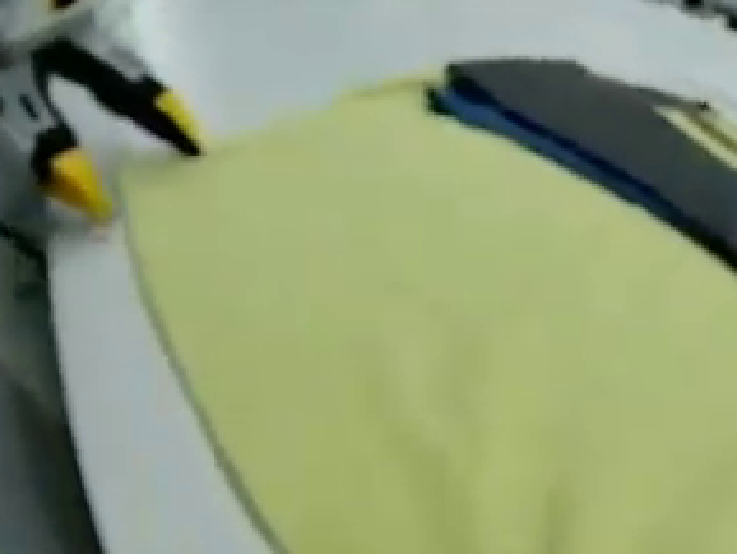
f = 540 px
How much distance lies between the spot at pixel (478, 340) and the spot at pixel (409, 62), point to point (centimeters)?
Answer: About 34.8 centimeters.
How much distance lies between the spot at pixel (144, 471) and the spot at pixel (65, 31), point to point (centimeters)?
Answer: About 28.2 centimeters.
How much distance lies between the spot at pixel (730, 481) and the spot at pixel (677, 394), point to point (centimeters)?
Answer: About 3.7 centimeters.
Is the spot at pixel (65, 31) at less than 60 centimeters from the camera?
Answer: Yes.
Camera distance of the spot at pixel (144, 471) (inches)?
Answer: About 5.9 inches.
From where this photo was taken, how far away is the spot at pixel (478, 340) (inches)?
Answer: About 7.1 inches.
